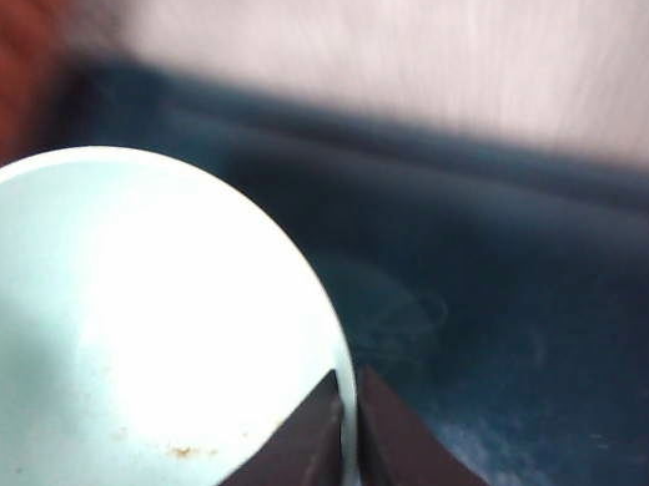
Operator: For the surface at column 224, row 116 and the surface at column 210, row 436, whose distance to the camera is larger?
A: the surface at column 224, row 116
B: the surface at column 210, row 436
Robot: A: the surface at column 224, row 116
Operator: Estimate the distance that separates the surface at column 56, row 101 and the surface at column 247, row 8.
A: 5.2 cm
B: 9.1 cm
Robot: B: 9.1 cm
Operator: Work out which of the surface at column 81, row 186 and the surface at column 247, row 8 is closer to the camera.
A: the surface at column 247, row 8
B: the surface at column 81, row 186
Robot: B: the surface at column 81, row 186
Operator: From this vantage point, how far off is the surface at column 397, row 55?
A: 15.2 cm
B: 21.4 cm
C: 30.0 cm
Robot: B: 21.4 cm
